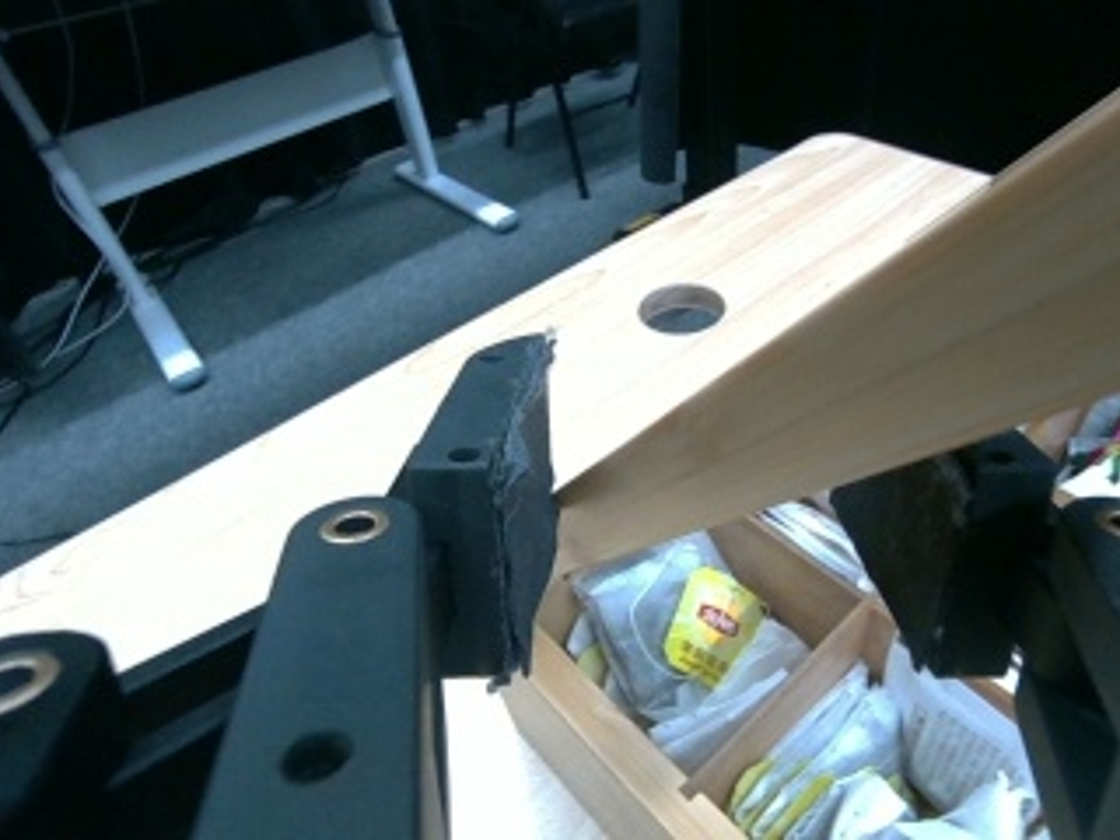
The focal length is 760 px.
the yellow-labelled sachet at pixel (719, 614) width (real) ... 24 mm
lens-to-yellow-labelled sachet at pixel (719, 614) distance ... 229 mm
